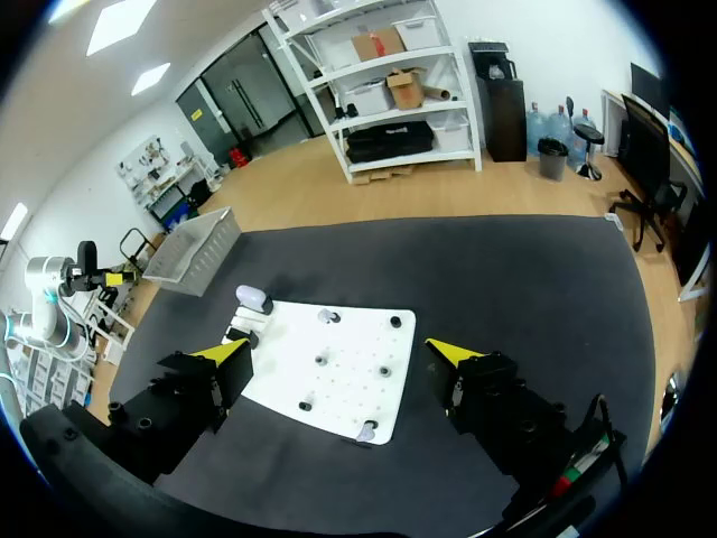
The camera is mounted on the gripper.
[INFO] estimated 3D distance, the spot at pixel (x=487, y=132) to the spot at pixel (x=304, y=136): 10.4 ft
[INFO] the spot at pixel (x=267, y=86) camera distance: 10.2 ft
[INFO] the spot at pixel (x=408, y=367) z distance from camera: 0.8 ft
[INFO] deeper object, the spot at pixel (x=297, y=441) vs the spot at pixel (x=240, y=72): The spot at pixel (x=240, y=72)
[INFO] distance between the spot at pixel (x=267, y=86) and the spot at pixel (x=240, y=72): 2.0 ft
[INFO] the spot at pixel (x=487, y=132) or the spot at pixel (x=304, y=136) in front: The spot at pixel (x=487, y=132)
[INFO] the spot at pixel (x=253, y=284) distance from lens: 1.4 ft
